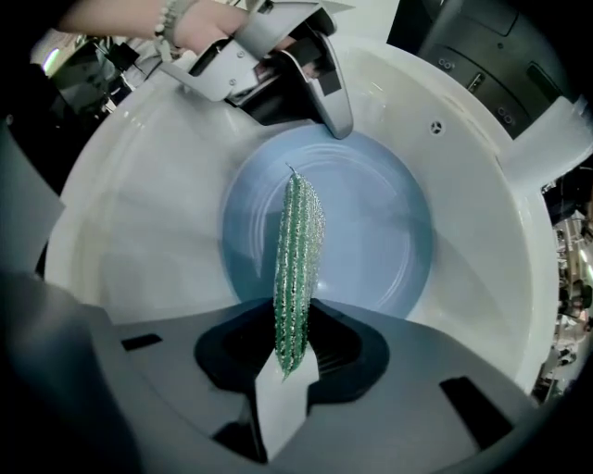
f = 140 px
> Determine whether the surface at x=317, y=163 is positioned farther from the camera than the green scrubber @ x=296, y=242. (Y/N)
Y
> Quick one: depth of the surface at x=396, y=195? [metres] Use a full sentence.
The surface at x=396, y=195 appears at a camera distance of 0.160 m.
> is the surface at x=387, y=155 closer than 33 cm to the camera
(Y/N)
Y
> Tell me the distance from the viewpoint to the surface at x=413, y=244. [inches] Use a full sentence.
Measured from the camera, the surface at x=413, y=244 is 6.1 in away.
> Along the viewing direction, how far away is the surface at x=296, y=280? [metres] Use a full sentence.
The surface at x=296, y=280 sits 0.082 m from the camera.
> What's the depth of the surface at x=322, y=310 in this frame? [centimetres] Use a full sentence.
The surface at x=322, y=310 sits 7.8 cm from the camera.
